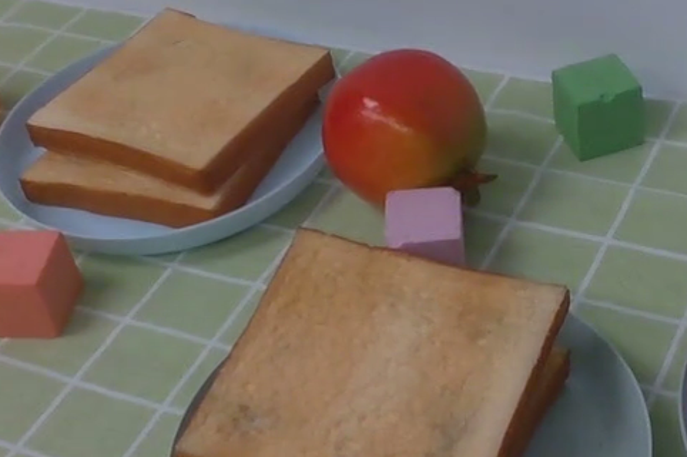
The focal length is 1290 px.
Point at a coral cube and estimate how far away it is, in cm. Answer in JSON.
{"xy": [26, 282], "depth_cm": 57.6}
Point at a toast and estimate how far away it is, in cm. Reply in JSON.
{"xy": [178, 100], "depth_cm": 66.5}
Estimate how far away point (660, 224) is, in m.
0.598
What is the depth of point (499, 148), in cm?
65.9
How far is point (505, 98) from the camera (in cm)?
69.2
